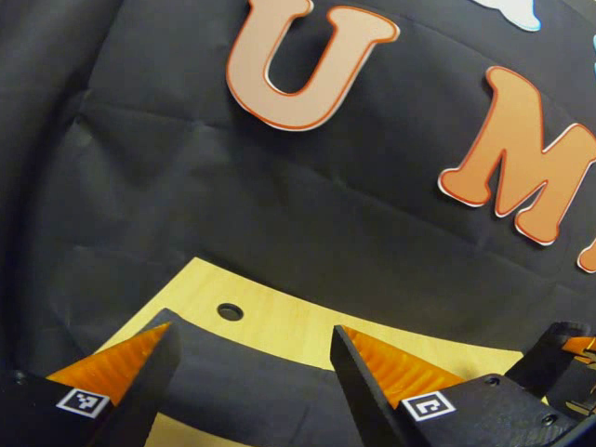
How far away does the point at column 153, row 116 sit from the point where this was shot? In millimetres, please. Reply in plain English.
577mm, roughly.
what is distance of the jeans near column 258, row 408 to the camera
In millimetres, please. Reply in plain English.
About 380mm from the camera.
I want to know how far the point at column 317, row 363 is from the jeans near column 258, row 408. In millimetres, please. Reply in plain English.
Approximately 181mm.
